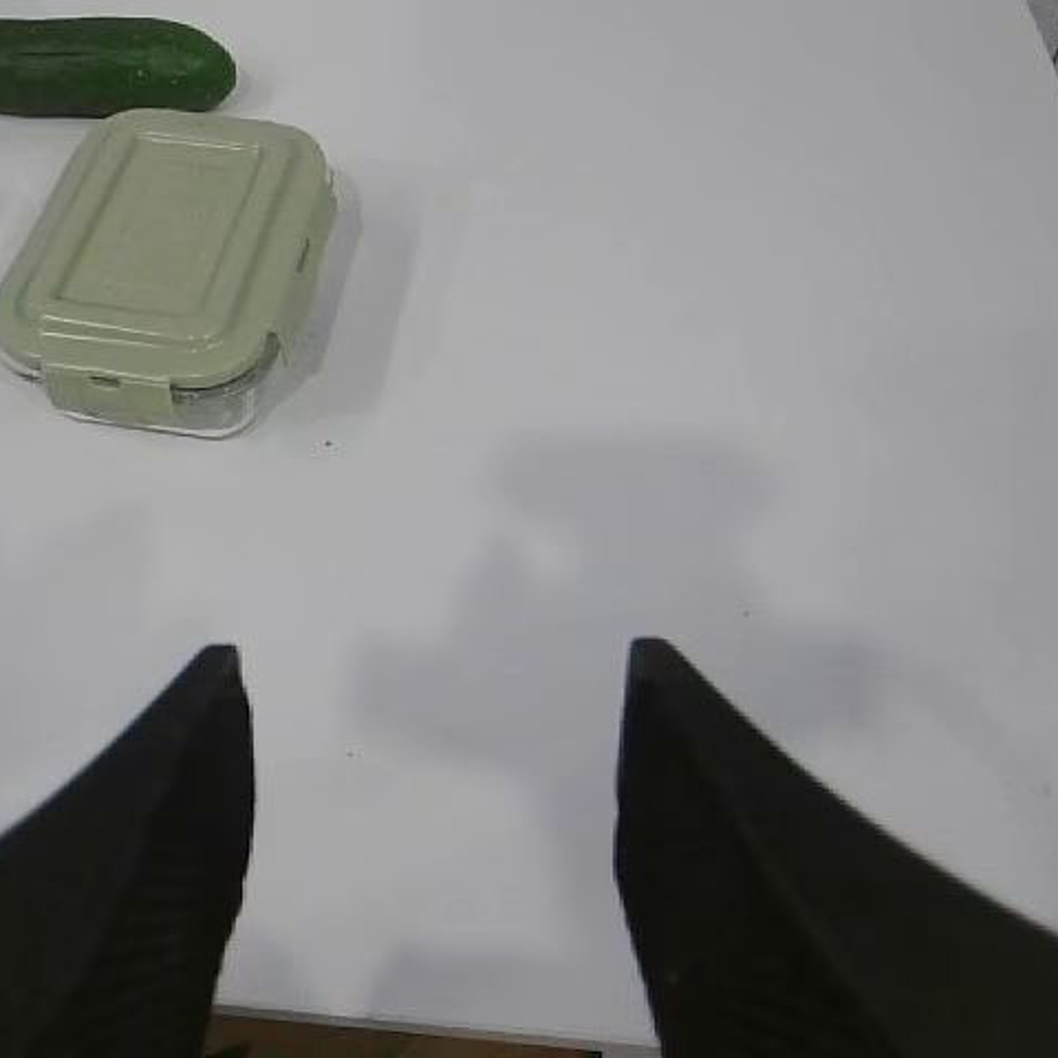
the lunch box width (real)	4.3 inches
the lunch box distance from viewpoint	15.7 inches
